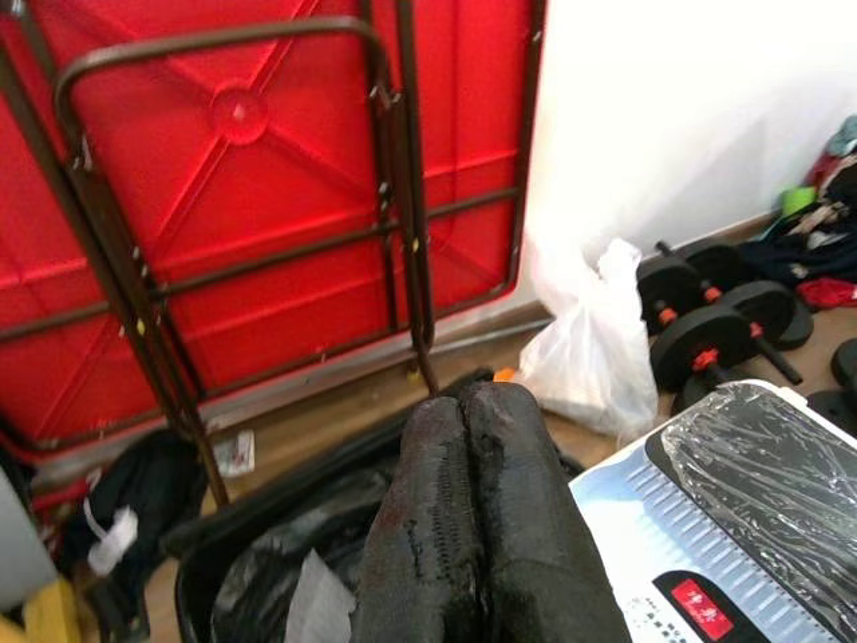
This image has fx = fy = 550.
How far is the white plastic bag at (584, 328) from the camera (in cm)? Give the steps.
Actual size ≈ 32.3 cm
Endpoints: (582, 253), (587, 424)
Apparent size = sqrt((587 - 582)^2 + (424 - 253)^2) = 171 px
Distance from the camera = focal length * actual size / apparent size = 550 * 32.3 / 171 = 103.9 cm
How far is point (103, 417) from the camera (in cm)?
80.9
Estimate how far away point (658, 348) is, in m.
1.022
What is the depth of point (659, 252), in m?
1.355
